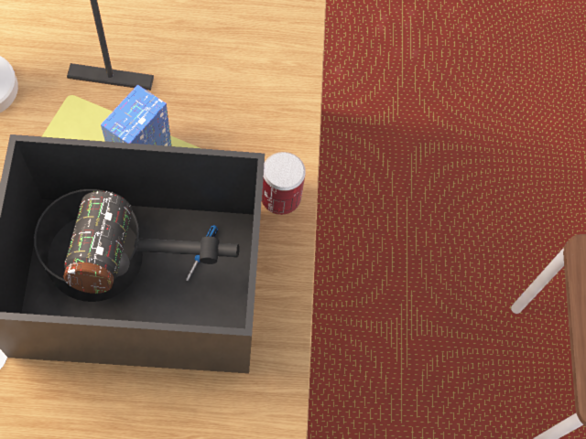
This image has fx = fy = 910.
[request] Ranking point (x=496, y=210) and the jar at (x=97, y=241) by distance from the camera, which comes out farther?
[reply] point (x=496, y=210)
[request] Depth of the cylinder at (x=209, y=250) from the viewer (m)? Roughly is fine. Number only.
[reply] 1.5
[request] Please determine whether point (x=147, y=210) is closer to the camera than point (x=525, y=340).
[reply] Yes
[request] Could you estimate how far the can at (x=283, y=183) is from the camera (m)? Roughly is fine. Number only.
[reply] 1.5
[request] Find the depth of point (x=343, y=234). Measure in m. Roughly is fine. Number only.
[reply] 2.5
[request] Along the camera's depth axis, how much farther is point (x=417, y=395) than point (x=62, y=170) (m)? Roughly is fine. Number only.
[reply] 0.8
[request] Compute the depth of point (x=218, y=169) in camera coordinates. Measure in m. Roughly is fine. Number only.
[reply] 1.5
